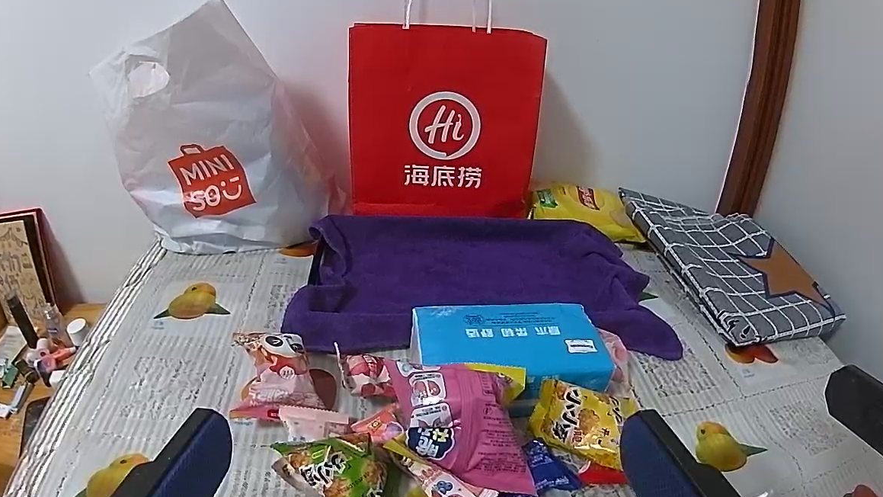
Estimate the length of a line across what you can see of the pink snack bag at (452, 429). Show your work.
Real span ≈ 6.8 cm
Endpoints: (406, 445), (506, 412)
Span in the image = √((506 - 406)² + (445 - 412)²) = 105 px
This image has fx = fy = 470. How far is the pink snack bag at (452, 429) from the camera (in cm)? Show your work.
Depth = focal length × real span / span in the image = 470 × 6.8 / 105 = 30.4 cm
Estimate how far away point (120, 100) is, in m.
0.41
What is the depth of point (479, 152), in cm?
55.5
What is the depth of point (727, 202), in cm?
74.5
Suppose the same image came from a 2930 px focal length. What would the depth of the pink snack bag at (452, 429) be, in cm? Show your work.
Depth = focal length × real span / span in the image = 2930 × 6.8 / 105 = 189.8 cm
